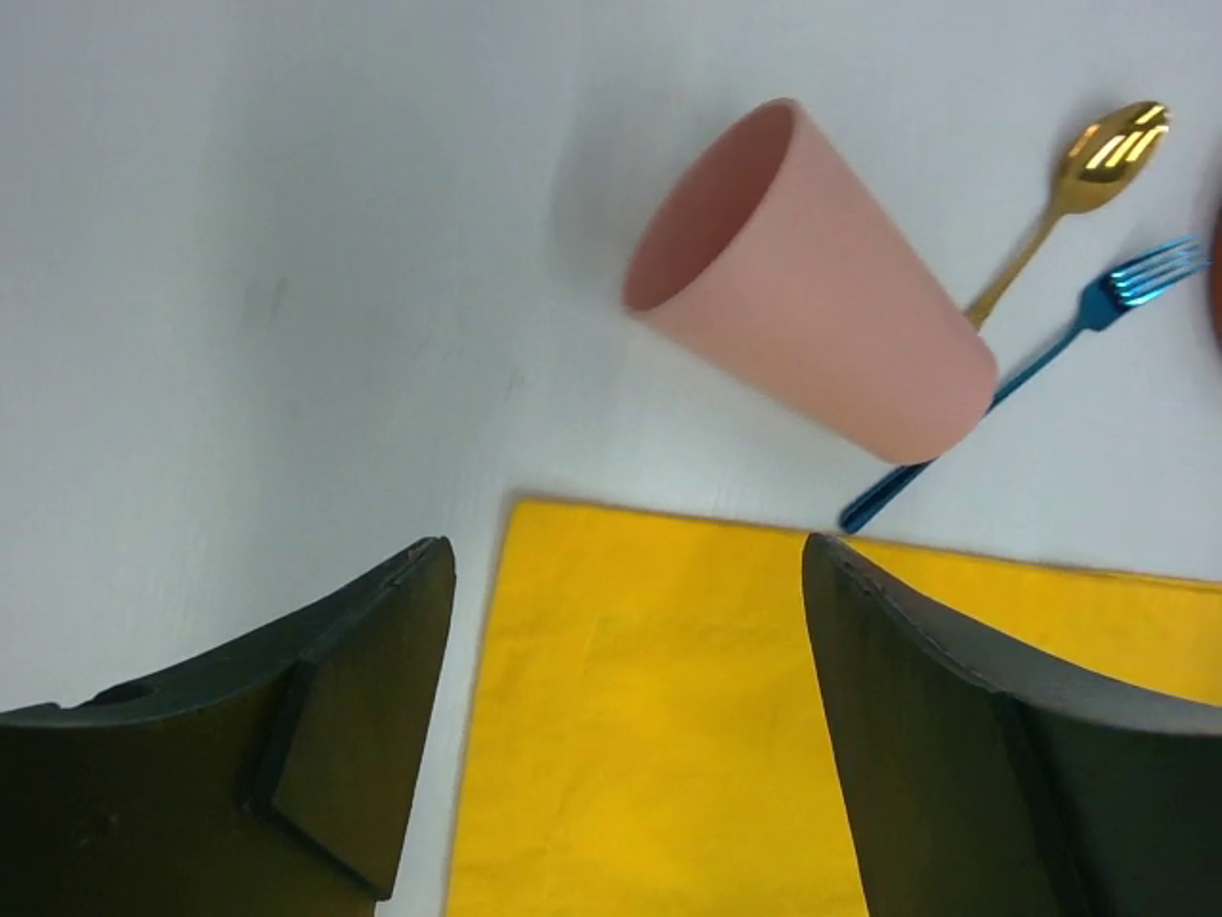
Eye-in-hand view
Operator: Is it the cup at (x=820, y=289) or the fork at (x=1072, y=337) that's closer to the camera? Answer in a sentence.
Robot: For the cup at (x=820, y=289) versus the fork at (x=1072, y=337), closer to the camera is the cup.
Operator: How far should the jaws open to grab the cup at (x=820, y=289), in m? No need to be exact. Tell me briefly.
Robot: In reality, the cup at (x=820, y=289) is 0.07 m wide.
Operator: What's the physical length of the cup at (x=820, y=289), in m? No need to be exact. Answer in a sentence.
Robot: The estimate for the length of the cup at (x=820, y=289) is 0.14 m.
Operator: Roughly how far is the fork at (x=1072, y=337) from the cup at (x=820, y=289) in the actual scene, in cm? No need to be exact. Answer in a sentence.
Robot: distance from the fork at (x=1072, y=337) to the cup at (x=820, y=289) is roughly 20 cm
